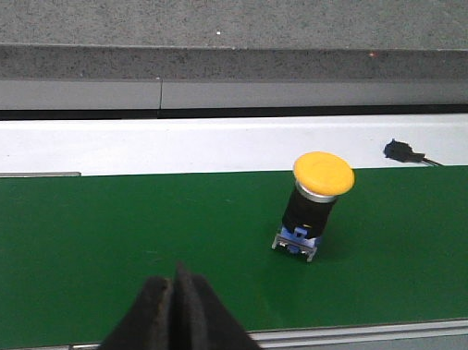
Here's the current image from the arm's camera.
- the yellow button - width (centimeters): 3.7
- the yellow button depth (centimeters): 29.1
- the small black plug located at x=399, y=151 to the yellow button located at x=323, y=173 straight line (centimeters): 29.2
